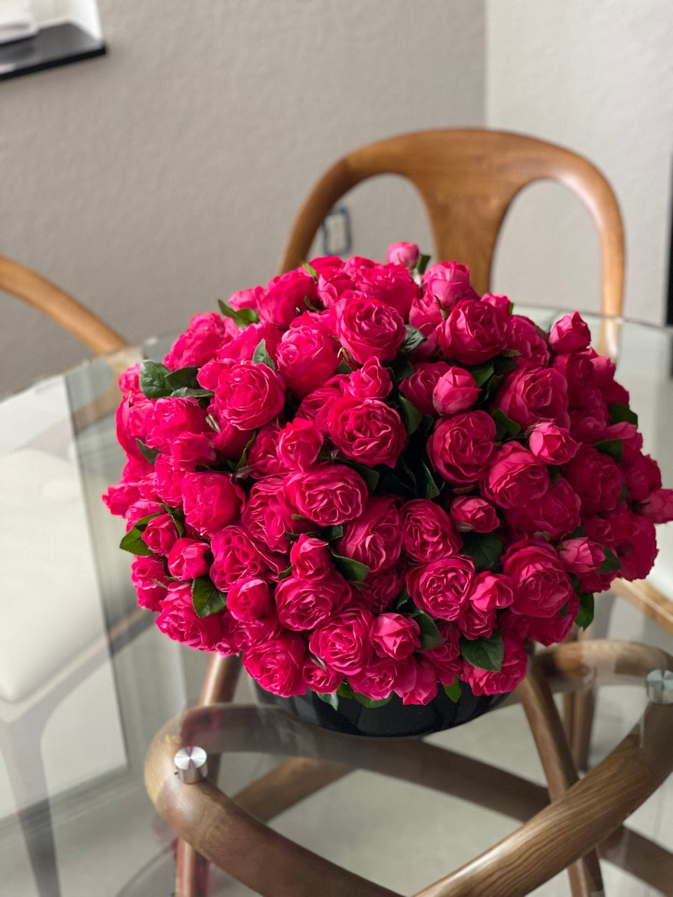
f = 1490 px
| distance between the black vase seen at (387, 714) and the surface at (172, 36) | 1.77 m |
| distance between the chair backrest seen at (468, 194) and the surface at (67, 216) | 0.84 m |
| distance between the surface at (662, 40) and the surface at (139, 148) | 0.98 m |
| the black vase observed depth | 1.29 m |
